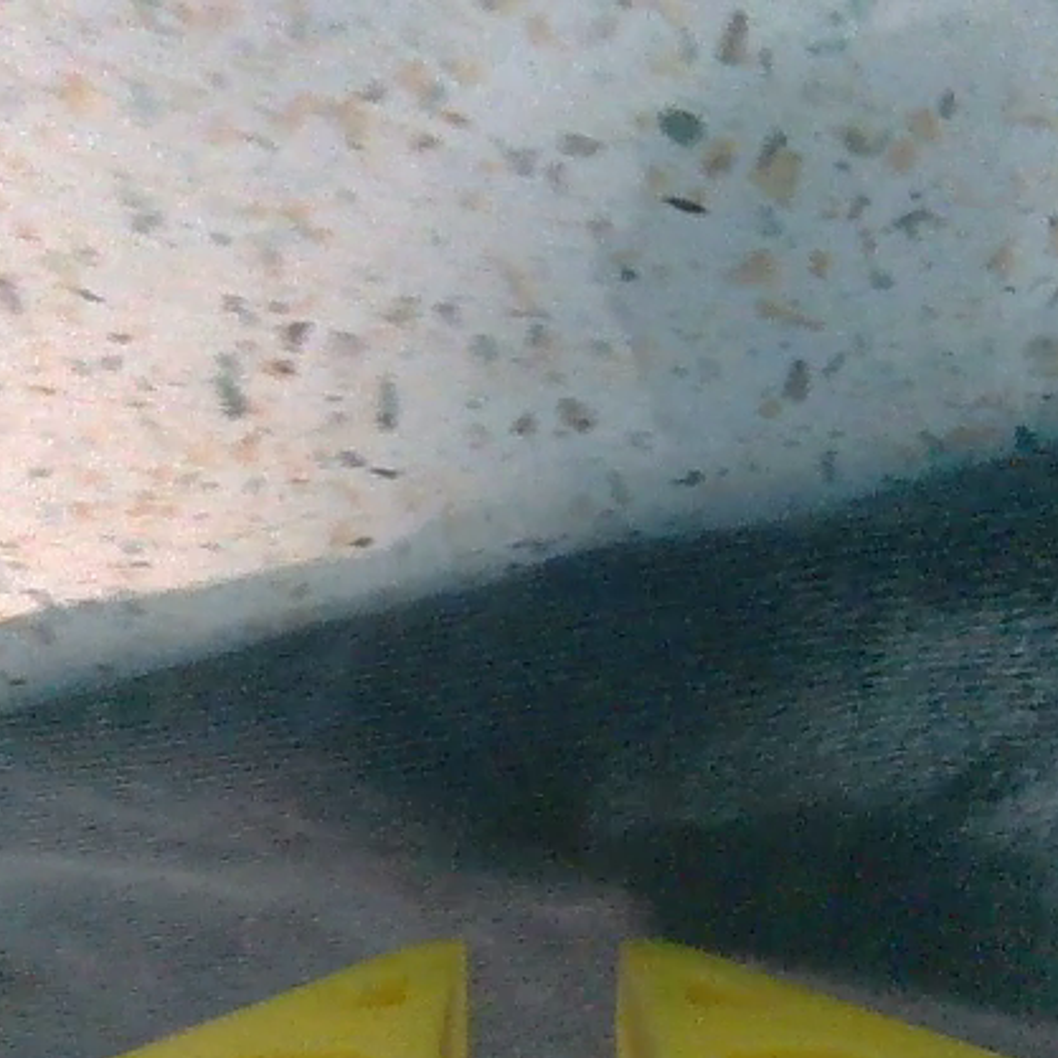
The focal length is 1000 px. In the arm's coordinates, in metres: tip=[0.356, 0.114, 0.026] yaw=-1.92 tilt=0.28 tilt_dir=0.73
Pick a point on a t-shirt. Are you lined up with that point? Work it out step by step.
T-shirt: at (726, 764)
Where the gripper would land: (563, 927)
Error right in the picture ≈ 0.016 m
Error up in the picture ≈ 0.022 m
Picture right, in the arm's axes = (cos(yaw), sin(yaw)) = (cos(-1.92), sin(-1.92)) = (-0.342, -0.940)
Picture up, in the arm's axes = (-sin(yaw), cos(yaw)) = (0.940, -0.342)
Move = error right × picture right + error up × picture up = 0.016 × (-0.342, -0.940) + 0.022 × (0.940, -0.342) = (0.015, -0.023) m
Target = tip + move = (0.356, 0.114) + (0.015, -0.023) = (0.371, 0.091) m
Distance to move = √(0.015² + (-0.023)²) = 0.027 m
Lined up (within 0.02 m)? 0.027 ≥ 0.02, so no
